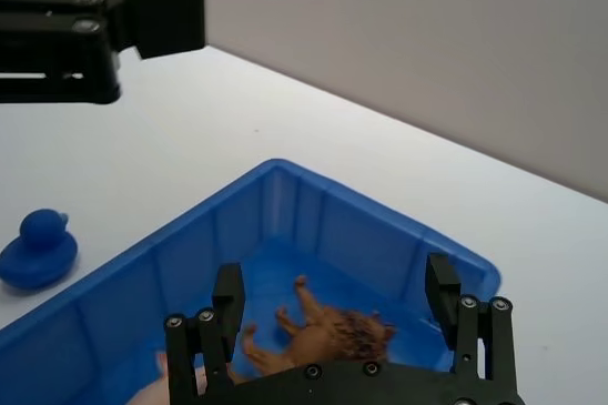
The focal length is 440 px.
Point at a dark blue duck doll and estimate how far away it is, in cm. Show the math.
Position in the image: (36, 250)
Edges: (18, 237), (69, 272)
Apparent size = sqrt((69 - 18)^2 + (272 - 237)^2) = 62 px
Real size: about 4.1 cm
Depth = focal length * real size / apparent size = 440 * 4.1 / 62 = 29.1 cm
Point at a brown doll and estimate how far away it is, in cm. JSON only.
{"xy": [326, 334], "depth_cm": 25.7}
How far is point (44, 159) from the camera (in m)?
0.418
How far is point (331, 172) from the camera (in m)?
0.444
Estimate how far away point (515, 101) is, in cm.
46.4
